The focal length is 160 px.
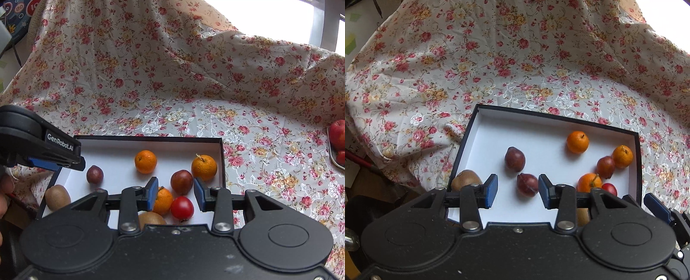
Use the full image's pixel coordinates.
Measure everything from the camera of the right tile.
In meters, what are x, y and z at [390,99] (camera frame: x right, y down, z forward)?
(-0.274, -0.087, 0.256)

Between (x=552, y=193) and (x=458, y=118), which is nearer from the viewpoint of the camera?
(x=552, y=193)

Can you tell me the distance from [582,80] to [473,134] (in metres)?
0.30

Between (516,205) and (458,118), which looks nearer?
(516,205)

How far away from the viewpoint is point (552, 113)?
0.33m

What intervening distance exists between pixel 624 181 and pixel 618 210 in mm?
253

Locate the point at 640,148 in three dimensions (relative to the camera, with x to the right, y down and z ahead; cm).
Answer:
(27.3, 1.7, 28.6)

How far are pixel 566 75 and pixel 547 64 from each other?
5.7cm

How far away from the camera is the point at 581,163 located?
279 millimetres

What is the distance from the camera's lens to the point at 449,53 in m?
0.30

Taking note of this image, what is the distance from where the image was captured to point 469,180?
0.766 feet

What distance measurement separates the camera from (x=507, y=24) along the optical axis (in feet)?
0.99

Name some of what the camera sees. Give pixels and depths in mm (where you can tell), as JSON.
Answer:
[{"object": "kiwi", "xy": [466, 179], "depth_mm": 231}, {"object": "red fruit", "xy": [609, 189]}, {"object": "reddish fruit", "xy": [605, 166], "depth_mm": 245}]

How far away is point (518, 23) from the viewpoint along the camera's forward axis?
30.5 centimetres

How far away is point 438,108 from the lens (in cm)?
33.1

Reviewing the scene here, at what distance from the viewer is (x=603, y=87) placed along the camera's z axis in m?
0.36

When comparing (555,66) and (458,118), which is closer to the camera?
(458,118)

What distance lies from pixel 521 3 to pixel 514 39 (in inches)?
3.76
